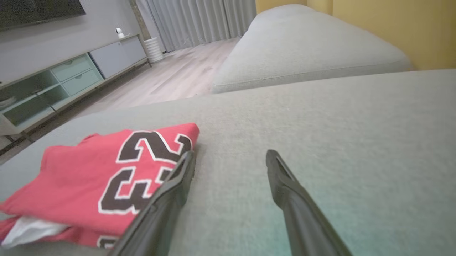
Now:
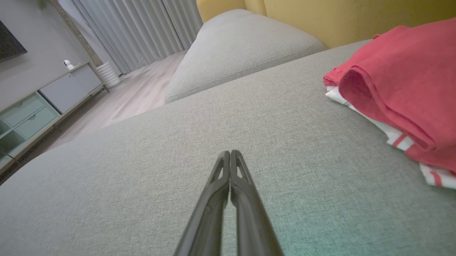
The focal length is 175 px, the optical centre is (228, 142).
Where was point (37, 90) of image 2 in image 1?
[88, 52]
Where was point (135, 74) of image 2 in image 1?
[179, 54]
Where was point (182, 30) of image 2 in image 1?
[233, 17]
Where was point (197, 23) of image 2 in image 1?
[250, 12]
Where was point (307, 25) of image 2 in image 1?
[391, 35]
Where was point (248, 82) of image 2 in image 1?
[331, 90]
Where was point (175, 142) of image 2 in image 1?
[240, 148]
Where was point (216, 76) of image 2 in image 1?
[276, 73]
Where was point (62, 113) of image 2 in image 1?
[106, 78]
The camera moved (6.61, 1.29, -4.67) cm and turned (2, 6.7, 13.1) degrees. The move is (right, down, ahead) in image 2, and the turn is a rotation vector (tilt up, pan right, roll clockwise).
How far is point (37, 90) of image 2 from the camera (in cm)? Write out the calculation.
Match in image 1: (88, 52)
Lens distortion: too large to triangulate
Depth by eye: about 169.5 cm
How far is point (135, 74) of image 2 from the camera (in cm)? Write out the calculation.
Match in image 1: (179, 54)
Lens distortion: small
Without the rotation = (179, 54) rotated by (-2, -6.7, -13.1) degrees = (138, 74)
Parallax in x = 138 - 135 = 3 px, too small to triangulate
Depth by eye: about 306.9 cm
